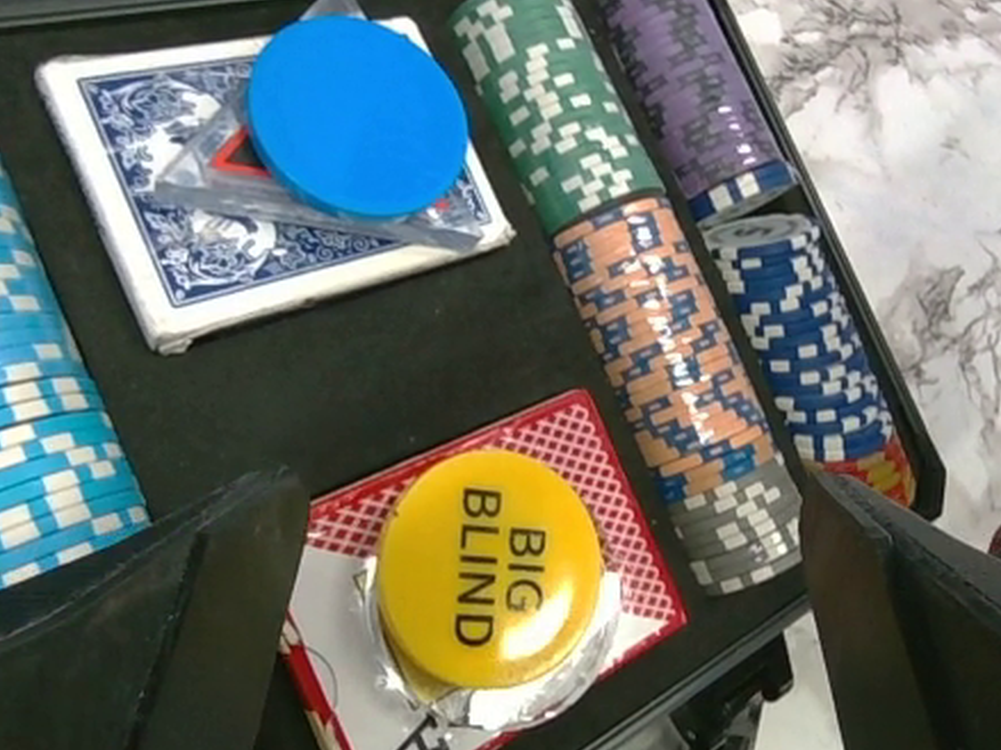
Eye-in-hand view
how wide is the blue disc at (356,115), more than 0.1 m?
No
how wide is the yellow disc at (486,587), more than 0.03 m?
Yes
